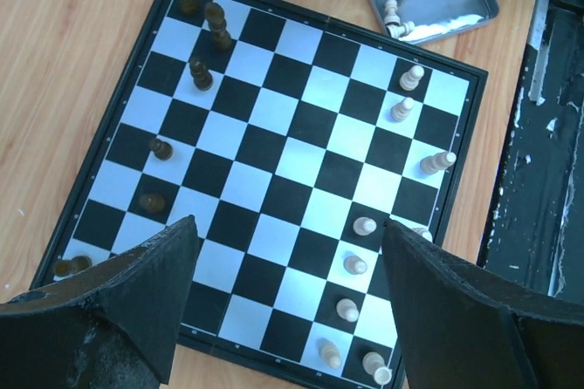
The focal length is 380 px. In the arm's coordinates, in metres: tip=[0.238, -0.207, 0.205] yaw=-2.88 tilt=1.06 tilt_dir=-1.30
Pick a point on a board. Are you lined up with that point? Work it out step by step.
Board: at (295, 158)
Where the gripper would land if lowered vertically: (290, 238)
Error right in the picture ~ 0.003 m
Error up in the picture ~ 0.070 m
Picture right, in the arm's axes = (cos(yaw), sin(yaw)) = (cos(-2.88), sin(-2.88)) = (-0.966, -0.259)
Picture up, in the arm's axes = (-sin(yaw), cos(yaw)) = (0.259, -0.966)
Move = error right * picture right + error up * picture up = 0.003 * (-0.966, -0.259) + 0.070 * (0.259, -0.966) = (0.015, -0.068) m
Target = tip + move = (0.238, -0.207) + (0.015, -0.068) = (0.253, -0.275) m
Distance to move = sqrt(0.015**2 + (-0.068)**2) = 0.070 m
Lined up (within 0.02 m)? 0.070 >= 0.02, so no
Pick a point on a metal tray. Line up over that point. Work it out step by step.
Metal tray: at (447, 7)
Where the gripper would land if lowered vertically: (290, 238)
Error right in the picture ~ 0.156 m
Error up in the picture ~ 0.235 m
Picture right, in the arm's axes = (cos(yaw), sin(yaw)) = (cos(-2.88), sin(-2.88)) = (-0.966, -0.259)
Picture up, in the arm's axes = (-sin(yaw), cos(yaw)) = (0.259, -0.966)
Move = error right * picture right + error up * picture up = 0.156 * (-0.966, -0.259) + 0.235 * (0.259, -0.966) = (-0.090, -0.267) m
Target = tip + move = (0.238, -0.207) + (-0.090, -0.267) = (0.148, -0.474) m
Distance to move = sqrt((-0.090)**2 + (-0.267)**2) = 0.282 m
Lined up before moving (within 0.02 m)? 0.282 >= 0.02, so no
